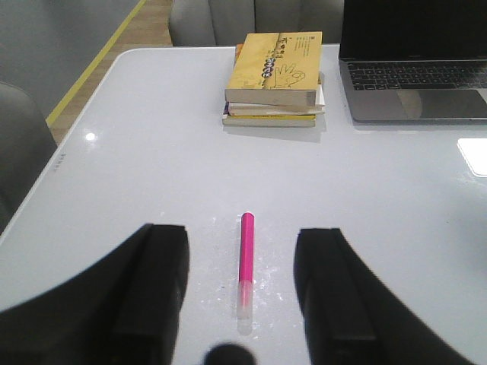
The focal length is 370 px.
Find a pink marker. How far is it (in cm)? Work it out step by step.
Pixel: (246, 271)
Edge pixels: (244, 319), (249, 212)
Span in the image = sqrt((249 - 244)^2 + (319 - 212)^2) = 107 px
Actual span ≈ 12.6 cm
Depth = focal length * actual span / span in the image = 370 * 12.6 / 107 = 43.6 cm
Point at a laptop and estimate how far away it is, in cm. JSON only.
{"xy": [413, 56], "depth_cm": 74.5}
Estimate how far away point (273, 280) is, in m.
0.41
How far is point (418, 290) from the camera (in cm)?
39.7
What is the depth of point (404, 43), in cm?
73.3
